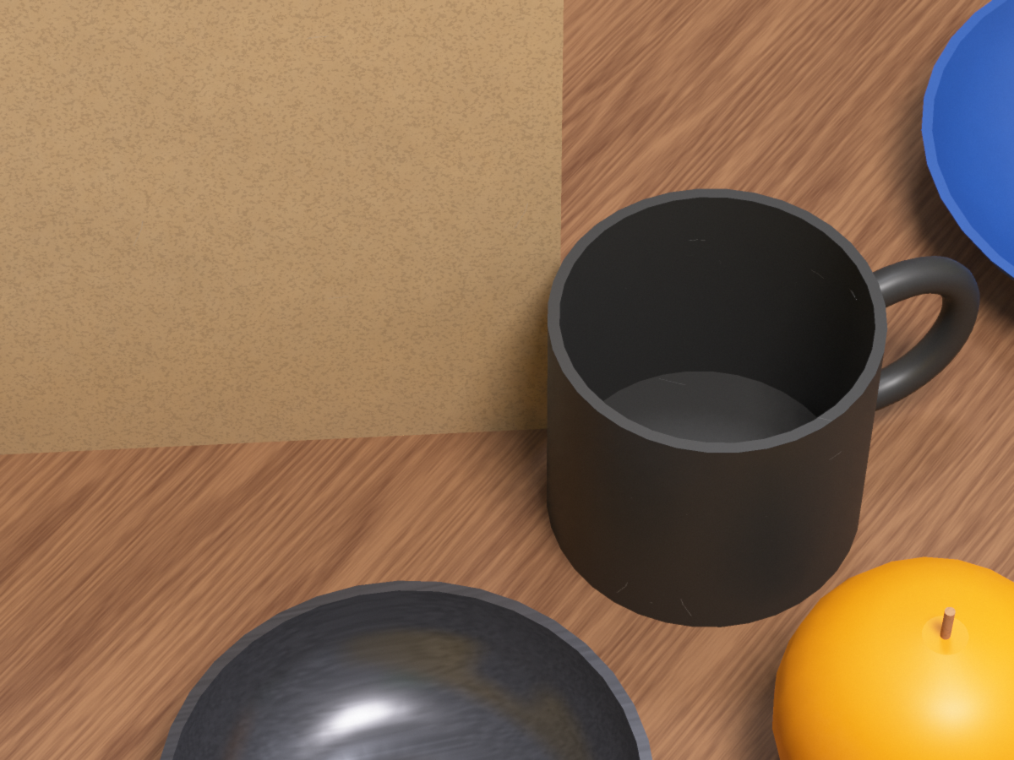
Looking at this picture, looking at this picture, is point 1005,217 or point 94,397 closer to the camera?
point 94,397

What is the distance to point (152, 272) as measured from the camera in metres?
0.775

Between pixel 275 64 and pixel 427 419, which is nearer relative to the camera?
pixel 275 64

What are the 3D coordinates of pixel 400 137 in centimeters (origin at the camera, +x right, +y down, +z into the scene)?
(-2.6, -5.9, 74.0)

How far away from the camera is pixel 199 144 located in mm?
738

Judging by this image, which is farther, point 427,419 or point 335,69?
point 427,419

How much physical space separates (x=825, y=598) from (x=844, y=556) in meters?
0.071

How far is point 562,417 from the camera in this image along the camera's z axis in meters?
0.766

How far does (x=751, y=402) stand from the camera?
0.838 metres

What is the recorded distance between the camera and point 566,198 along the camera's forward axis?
89.0 centimetres

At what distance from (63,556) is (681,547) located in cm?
16.9

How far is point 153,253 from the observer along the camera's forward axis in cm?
77.0

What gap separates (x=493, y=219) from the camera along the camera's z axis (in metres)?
0.766

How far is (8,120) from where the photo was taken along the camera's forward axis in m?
0.728

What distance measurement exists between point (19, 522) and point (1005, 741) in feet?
0.910

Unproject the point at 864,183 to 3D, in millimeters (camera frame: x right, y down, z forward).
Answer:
(106, -58, 892)

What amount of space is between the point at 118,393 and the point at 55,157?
0.314 feet
